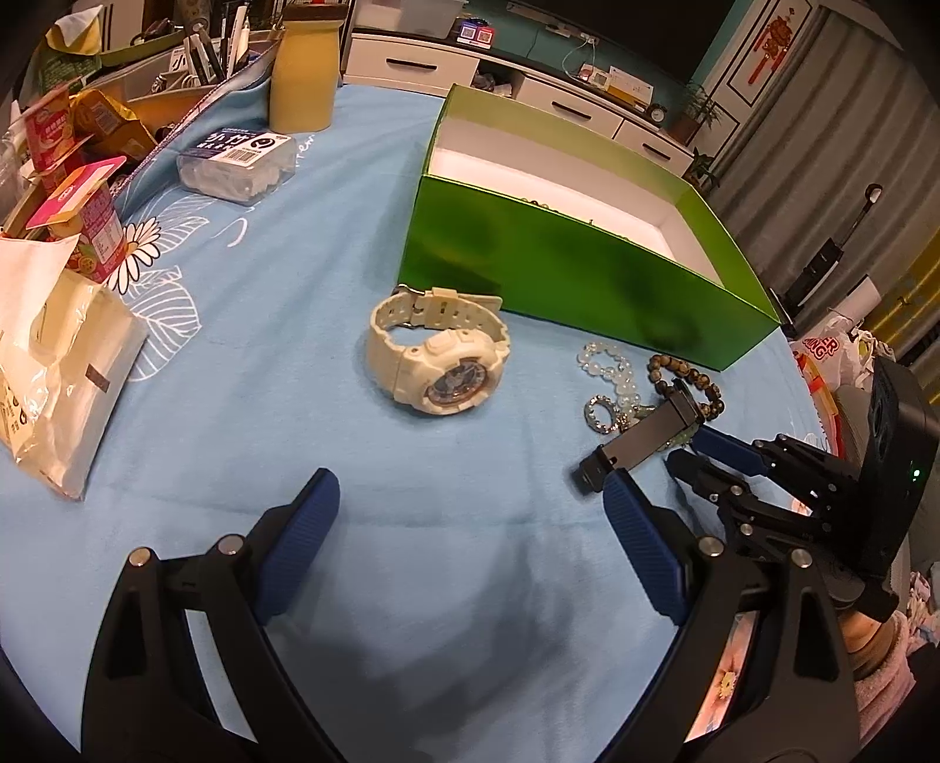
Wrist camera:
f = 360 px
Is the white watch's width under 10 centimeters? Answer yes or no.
Yes.
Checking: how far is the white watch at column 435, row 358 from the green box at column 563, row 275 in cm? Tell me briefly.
Roughly 9.3 centimeters.
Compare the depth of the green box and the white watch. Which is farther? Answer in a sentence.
The green box is more distant.
